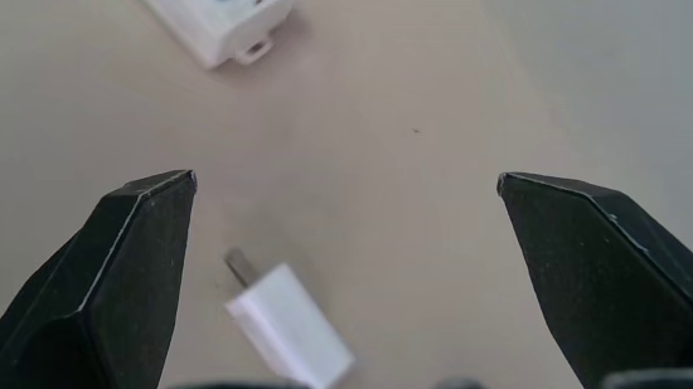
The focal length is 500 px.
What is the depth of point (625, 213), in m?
0.07
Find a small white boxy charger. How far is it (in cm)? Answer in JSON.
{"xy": [281, 320], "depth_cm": 18.4}
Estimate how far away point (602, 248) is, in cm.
7.1
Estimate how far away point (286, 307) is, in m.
0.19
